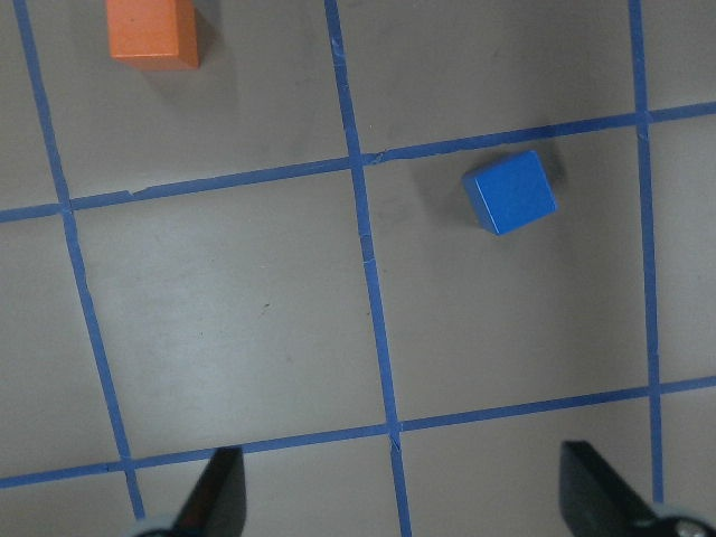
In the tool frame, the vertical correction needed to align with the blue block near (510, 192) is 88 millimeters up.
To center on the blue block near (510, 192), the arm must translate right.
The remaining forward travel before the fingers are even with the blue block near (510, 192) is 238 millimeters.
